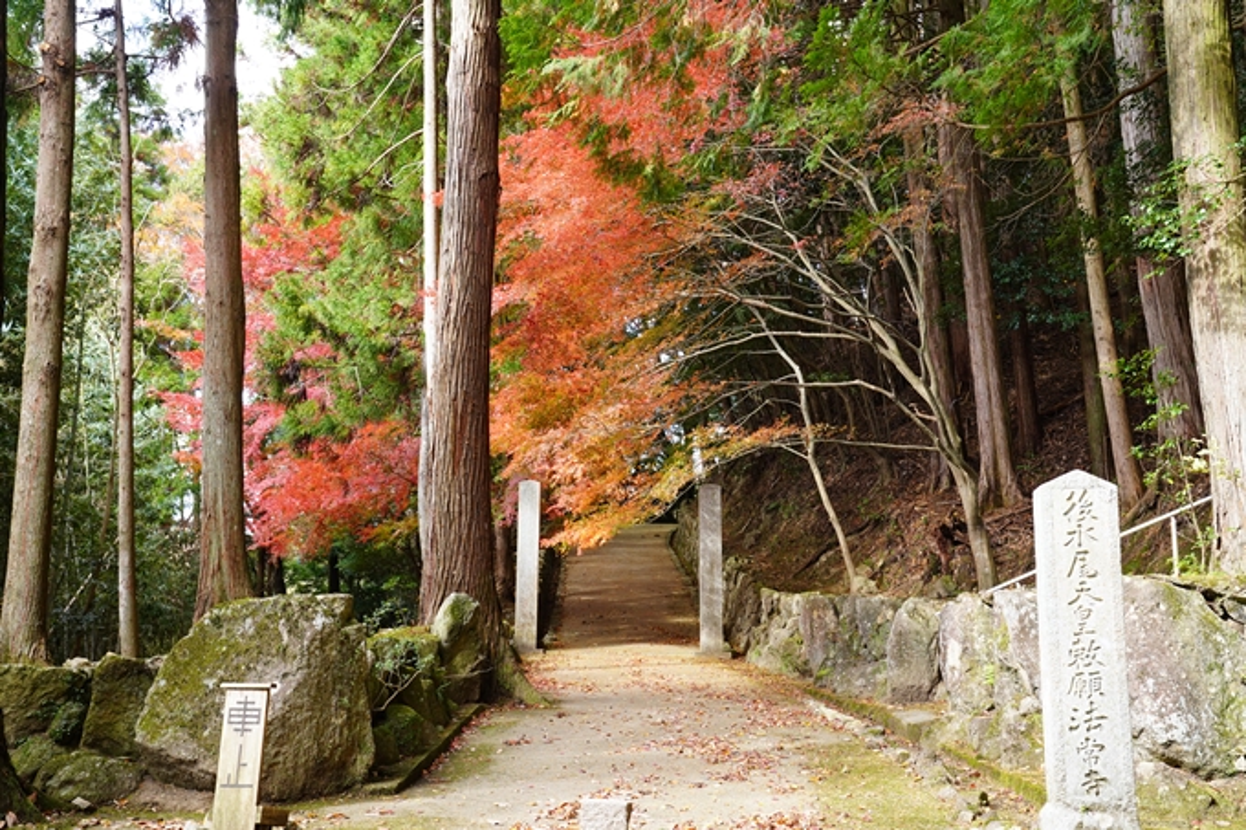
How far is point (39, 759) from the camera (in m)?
5.609
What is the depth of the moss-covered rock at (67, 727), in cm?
580.5
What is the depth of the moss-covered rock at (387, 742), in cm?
645.3
